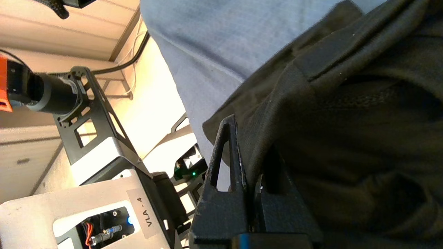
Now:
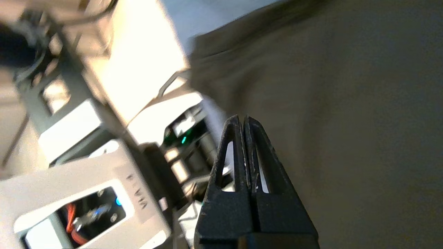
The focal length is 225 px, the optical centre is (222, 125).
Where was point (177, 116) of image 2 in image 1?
[186, 150]
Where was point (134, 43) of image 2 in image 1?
[154, 86]
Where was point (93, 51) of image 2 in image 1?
[118, 94]
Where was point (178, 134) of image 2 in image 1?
[188, 166]
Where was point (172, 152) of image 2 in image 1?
[182, 184]
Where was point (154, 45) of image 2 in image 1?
[171, 88]
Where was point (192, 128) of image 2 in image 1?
[199, 162]
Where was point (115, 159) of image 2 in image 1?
[128, 182]
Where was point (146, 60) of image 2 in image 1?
[163, 101]
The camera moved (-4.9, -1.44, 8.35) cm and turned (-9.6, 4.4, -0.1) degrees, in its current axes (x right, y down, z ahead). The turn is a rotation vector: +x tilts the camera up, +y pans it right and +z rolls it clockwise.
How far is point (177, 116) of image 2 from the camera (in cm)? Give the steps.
Match in image 1: (186, 150)
Lens distortion: small
Corrected for the turn = (186, 150) rotated by (9.6, -4.4, 0.1) degrees = (168, 112)
Disparity in x = 168 - 177 = -9 px, too small to triangulate
Depth: about 85.5 cm
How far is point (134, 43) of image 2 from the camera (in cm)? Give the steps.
Match in image 1: (154, 86)
Lens distortion: small
Corrected for the turn = (154, 86) rotated by (9.6, -4.4, 0.1) degrees = (131, 44)
Disparity in x = 131 - 134 = -3 px, too small to triangulate
Depth: about 146.4 cm
